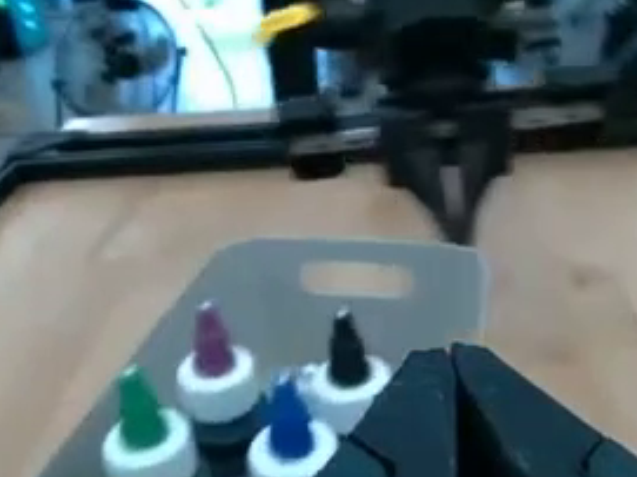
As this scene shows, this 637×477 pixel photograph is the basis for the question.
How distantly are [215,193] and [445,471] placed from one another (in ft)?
1.963

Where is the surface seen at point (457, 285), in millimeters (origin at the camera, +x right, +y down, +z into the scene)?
(68, 23, 367)

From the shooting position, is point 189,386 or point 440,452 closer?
point 440,452

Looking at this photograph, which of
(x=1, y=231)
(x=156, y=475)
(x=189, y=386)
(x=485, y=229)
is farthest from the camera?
(x=1, y=231)

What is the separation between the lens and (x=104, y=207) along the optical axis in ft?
2.141

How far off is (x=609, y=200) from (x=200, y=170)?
357 mm

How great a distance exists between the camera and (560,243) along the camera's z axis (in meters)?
0.523

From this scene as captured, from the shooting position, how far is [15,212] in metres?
0.660

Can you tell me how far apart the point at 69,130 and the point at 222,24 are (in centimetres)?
268.1

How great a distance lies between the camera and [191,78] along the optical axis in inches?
125.51

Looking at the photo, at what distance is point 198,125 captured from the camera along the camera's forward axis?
768mm

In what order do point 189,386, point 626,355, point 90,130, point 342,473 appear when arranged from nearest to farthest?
point 342,473 → point 189,386 → point 626,355 → point 90,130

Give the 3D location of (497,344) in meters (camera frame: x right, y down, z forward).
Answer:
(0.103, 0.060, 0.430)

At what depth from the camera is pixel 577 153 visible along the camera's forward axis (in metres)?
0.659

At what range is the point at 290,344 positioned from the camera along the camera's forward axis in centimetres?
41.7

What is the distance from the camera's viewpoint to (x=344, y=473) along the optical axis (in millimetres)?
69

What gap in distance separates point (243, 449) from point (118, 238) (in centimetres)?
36.7

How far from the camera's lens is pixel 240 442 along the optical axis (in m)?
0.264

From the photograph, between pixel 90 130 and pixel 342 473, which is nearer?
pixel 342 473

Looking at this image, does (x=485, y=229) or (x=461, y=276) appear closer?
(x=461, y=276)

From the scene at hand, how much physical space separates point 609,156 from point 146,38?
2939 mm

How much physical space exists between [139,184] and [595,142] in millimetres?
410

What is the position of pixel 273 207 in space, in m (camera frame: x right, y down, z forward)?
(-0.035, -0.025, 0.620)
